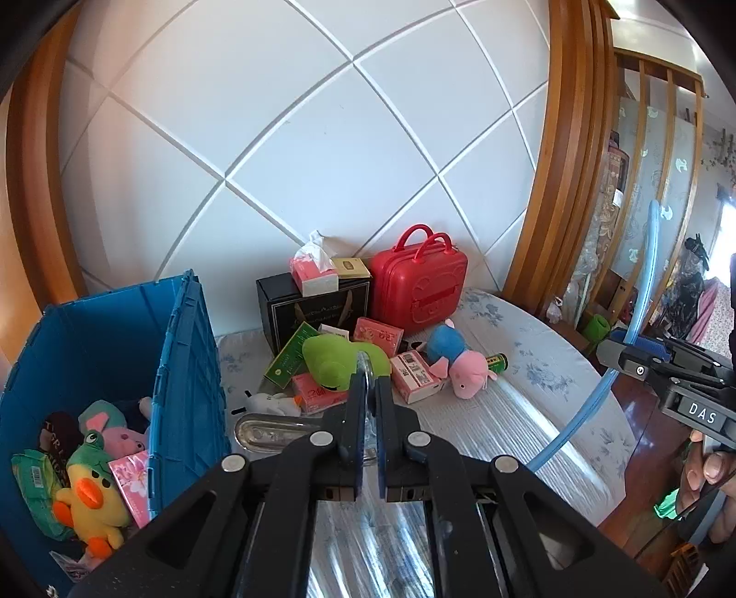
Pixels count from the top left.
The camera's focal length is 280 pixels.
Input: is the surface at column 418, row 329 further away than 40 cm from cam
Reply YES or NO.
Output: YES.
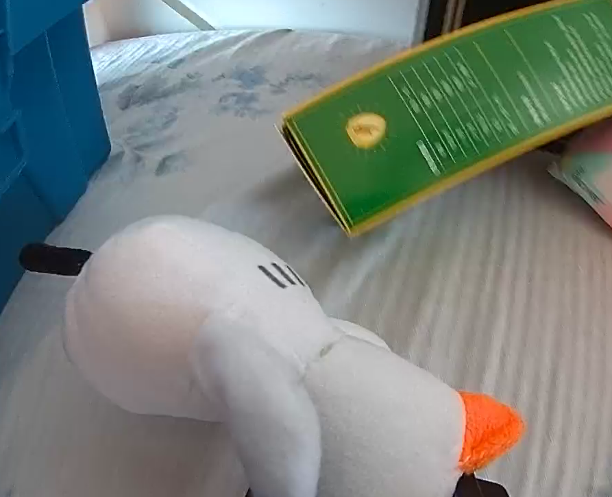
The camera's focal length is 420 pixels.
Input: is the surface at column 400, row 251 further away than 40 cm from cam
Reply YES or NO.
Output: NO.
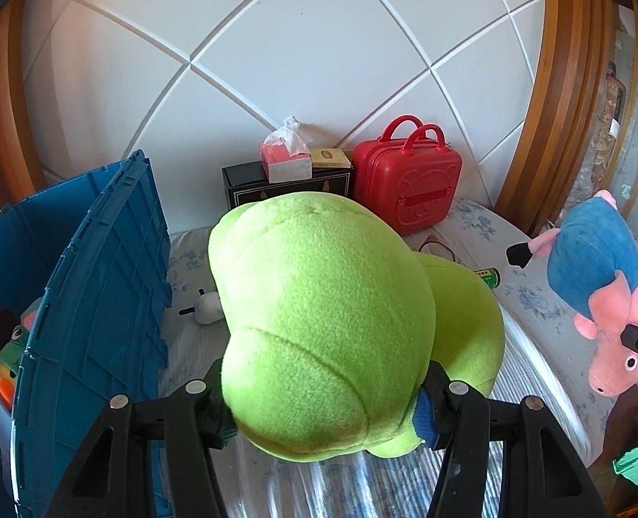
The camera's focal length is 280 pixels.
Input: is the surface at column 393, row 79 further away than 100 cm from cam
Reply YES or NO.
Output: NO.
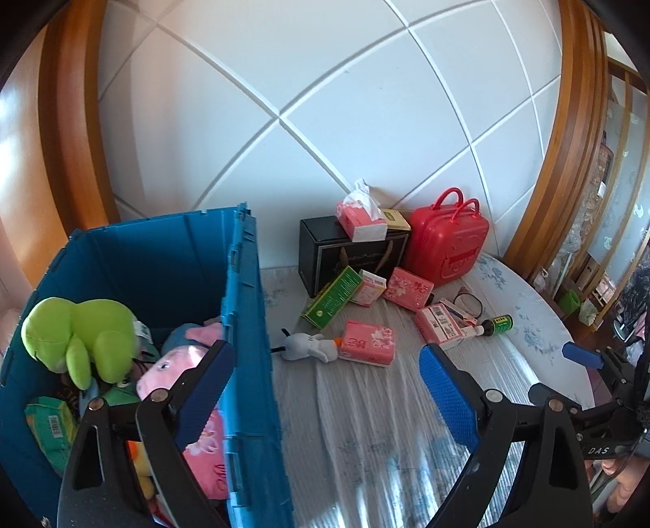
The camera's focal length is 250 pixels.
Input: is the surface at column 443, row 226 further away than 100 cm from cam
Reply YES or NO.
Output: NO.
